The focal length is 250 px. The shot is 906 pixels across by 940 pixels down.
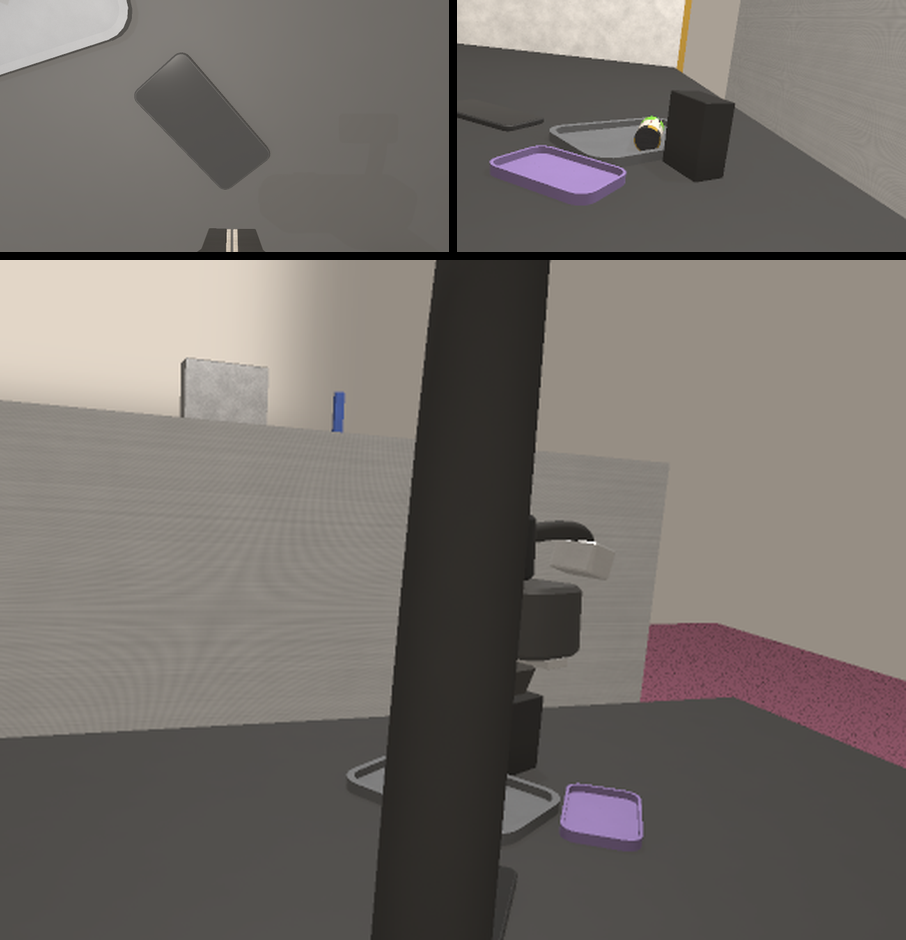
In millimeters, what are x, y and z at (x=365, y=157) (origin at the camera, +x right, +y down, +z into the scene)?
(161, 35, 288)

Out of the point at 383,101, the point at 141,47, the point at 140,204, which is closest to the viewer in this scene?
the point at 141,47

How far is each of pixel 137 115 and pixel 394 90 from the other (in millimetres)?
272

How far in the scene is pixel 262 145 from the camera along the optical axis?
0.272 meters

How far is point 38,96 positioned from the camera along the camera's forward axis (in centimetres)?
25.7

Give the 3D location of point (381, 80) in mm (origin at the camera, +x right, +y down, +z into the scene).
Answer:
(163, -48, 264)

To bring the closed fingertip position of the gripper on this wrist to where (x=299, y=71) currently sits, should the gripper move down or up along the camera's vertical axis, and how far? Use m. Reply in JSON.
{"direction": "up", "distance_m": 0.109}

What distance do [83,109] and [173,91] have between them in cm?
9.7

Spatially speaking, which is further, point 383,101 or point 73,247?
point 73,247

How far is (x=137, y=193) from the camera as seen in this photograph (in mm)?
292

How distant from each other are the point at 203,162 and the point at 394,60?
0.224 m

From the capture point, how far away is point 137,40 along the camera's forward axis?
0.245m

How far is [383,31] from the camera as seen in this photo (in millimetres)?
250

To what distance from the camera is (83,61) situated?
0.819ft

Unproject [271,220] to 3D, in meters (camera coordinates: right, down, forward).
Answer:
(0.057, 0.114, 0.308)

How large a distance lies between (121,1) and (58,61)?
0.294 feet

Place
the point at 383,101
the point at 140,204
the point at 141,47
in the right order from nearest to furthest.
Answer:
the point at 141,47 → the point at 383,101 → the point at 140,204

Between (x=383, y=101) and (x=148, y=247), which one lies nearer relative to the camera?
(x=383, y=101)

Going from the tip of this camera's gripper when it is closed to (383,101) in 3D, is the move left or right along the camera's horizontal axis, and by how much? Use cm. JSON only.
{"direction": "right", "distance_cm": 16.6}

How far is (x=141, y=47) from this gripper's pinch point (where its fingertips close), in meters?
0.204

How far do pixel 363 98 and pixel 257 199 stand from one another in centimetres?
16.3

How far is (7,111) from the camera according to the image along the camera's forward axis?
0.855ft

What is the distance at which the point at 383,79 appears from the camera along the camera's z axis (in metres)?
0.264

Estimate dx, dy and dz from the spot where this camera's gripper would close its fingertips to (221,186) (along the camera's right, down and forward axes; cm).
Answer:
(-0.7, 1.4, 16.9)

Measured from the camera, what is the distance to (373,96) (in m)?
0.269

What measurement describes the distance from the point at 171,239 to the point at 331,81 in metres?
0.260
